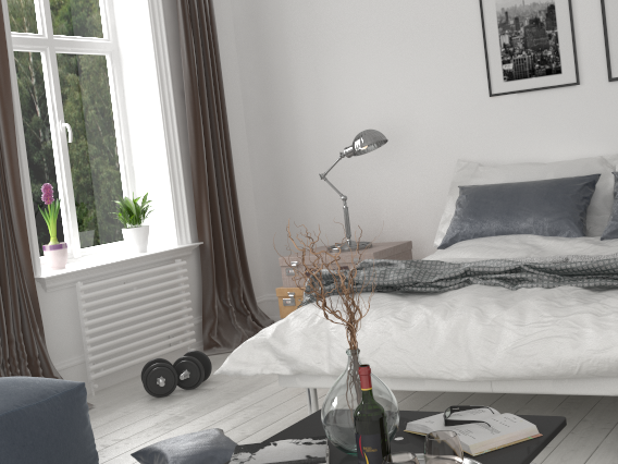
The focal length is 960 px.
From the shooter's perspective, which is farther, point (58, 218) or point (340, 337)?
point (58, 218)

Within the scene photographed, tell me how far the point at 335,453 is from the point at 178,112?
148 inches

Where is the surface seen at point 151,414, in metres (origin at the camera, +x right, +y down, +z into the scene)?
(-0.75, 0.87, 4.66)

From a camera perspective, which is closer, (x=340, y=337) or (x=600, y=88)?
(x=340, y=337)

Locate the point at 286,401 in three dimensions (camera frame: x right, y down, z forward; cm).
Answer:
(-10, 80, 459)

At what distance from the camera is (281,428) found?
4138mm

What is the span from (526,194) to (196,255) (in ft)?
7.09

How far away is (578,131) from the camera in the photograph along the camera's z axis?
5.48 metres

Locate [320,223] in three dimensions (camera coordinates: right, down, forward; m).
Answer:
(0.08, -0.06, 6.46)

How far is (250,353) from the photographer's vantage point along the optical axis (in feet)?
12.9

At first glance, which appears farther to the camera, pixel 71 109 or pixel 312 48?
pixel 312 48

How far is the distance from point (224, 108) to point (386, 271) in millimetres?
2531

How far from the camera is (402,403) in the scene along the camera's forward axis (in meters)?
4.30

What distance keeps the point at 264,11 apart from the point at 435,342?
141 inches

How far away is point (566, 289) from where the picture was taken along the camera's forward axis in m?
3.61

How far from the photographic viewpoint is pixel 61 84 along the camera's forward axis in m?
5.73

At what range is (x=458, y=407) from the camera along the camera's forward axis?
2766mm

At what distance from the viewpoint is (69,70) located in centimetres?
578

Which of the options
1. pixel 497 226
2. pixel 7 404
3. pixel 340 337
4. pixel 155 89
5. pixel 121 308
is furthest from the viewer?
pixel 155 89

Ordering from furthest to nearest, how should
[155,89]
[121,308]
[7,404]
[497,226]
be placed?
[155,89] → [121,308] → [497,226] → [7,404]

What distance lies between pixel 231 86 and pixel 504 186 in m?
2.19

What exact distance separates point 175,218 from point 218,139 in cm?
58

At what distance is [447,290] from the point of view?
399cm
